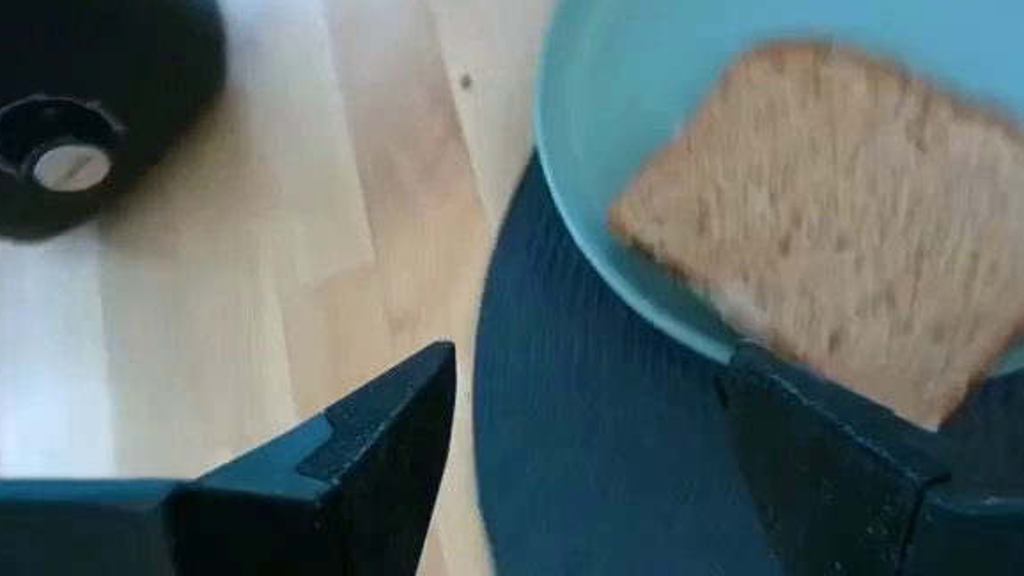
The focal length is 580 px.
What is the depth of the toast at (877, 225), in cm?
14.8
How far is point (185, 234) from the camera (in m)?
0.252
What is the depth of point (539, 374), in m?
0.194
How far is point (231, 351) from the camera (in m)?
0.235
